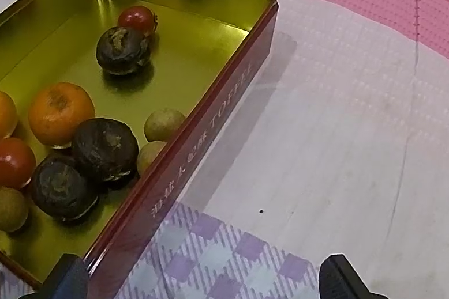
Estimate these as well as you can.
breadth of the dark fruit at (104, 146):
0.037 meters.
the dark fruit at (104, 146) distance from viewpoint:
0.183 meters.
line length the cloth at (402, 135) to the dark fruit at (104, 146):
0.198 meters.
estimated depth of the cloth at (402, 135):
0.225 meters.
